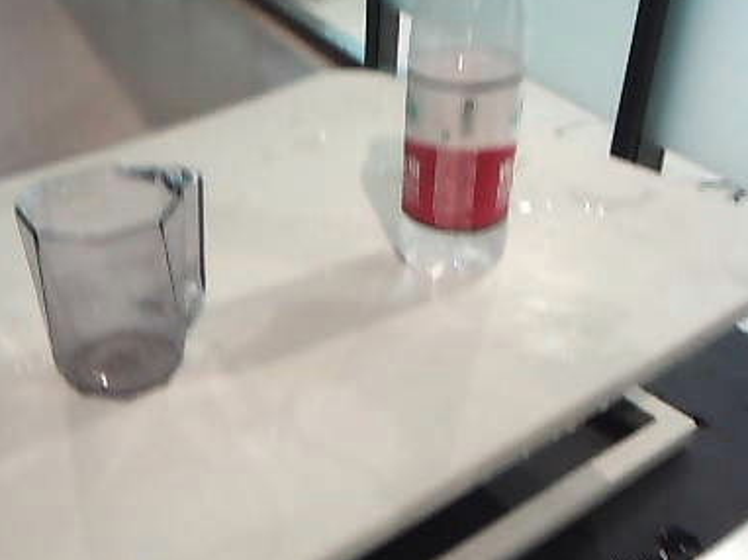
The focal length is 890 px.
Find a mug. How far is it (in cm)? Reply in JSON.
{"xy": [116, 277], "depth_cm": 41.5}
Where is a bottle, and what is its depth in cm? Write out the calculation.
Location: (465, 85)
Edges: (407, 74), (519, 88)
Size in pixels = sqrt((519 - 407)**2 + (88 - 74)**2) = 113 px
Actual size ~ 6.2 cm
Distance = focal length * actual size / size in pixels = 890 * 6.2 / 113 = 48.8 cm
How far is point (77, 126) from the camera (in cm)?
248.8
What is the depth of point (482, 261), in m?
0.56
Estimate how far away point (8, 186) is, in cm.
68.0
